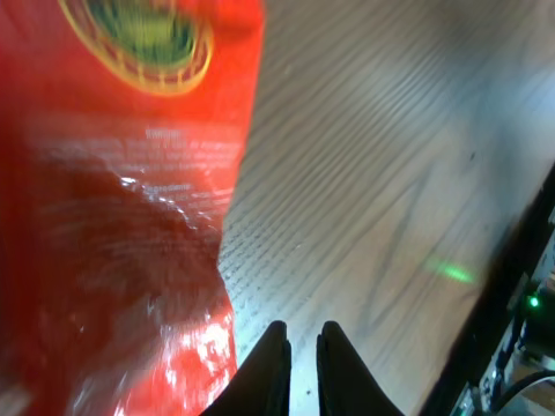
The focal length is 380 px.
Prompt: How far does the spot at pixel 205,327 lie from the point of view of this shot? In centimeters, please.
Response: ~13.2 centimeters

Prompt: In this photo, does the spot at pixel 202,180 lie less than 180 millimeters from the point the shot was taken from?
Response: yes

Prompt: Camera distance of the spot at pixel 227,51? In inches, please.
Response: ~4.5 inches

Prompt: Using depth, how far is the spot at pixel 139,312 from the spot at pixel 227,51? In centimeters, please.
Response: ~8.3 centimeters

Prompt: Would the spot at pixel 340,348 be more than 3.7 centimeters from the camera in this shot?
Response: yes

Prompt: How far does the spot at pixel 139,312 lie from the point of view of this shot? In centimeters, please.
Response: ~11.5 centimeters

